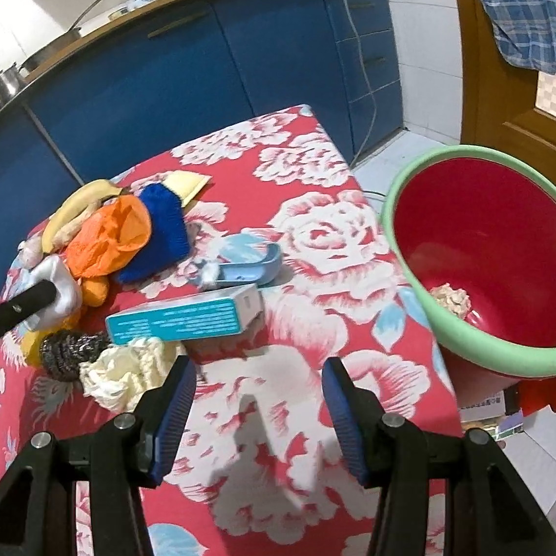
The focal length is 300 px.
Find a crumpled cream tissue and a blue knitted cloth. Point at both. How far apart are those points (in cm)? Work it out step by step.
Crumpled cream tissue: at (126, 368), depth ≈ 15.8 cm
Blue knitted cloth: at (162, 232), depth ≈ 23.7 cm
Difference across the image ≈ 9.3 cm
Depth difference = 23.7 − 15.8 = 7.9 cm
Total distance = √(difference across the image² + depth difference²) = √(9.3² + 7.9²) = 12.2 cm
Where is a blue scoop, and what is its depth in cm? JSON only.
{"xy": [268, 268], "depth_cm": 19.4}
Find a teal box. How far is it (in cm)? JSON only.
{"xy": [184, 317], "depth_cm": 16.0}
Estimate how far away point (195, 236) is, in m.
0.27
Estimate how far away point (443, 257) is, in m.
0.37
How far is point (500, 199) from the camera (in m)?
0.26
